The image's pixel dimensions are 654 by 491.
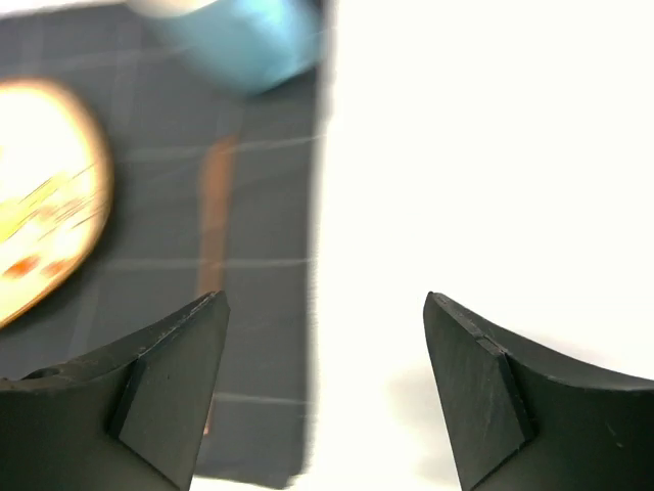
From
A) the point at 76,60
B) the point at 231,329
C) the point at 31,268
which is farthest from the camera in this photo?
the point at 76,60

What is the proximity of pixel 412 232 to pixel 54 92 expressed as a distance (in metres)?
0.292

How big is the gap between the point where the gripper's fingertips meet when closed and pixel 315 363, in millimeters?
119

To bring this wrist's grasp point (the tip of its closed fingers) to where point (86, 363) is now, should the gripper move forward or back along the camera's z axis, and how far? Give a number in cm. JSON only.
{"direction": "back", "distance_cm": 6.8}

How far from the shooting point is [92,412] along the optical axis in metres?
0.066

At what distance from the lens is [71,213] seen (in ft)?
0.979

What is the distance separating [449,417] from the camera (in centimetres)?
11.6

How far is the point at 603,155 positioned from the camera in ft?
0.815

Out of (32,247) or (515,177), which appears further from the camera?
(32,247)

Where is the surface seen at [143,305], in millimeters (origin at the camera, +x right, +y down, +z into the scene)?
(-126, 43, 281)

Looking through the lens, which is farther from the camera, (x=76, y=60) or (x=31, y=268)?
(x=76, y=60)

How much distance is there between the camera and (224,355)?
0.865 feet

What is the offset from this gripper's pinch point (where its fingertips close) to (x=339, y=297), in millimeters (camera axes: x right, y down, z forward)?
(11, 14, 113)

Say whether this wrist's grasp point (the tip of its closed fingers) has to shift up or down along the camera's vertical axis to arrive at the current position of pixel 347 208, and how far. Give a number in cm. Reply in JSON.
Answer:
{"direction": "up", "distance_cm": 4.5}

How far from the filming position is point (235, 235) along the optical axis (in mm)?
279

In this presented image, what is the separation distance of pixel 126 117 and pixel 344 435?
28.4cm

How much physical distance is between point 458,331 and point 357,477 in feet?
0.578

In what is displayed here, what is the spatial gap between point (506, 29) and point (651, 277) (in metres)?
0.185

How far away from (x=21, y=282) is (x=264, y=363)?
19.3cm

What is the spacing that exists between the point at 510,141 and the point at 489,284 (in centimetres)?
9.5

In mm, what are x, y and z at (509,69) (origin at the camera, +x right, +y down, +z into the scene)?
(126, -118, 270)

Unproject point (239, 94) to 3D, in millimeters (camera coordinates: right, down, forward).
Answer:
(-63, -112, 300)

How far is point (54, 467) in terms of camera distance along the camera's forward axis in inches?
2.39

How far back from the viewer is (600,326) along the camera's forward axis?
0.756 ft

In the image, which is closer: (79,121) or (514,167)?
(514,167)

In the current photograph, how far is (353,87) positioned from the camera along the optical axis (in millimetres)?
289

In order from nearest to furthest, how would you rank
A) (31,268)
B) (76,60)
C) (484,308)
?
(484,308) → (31,268) → (76,60)
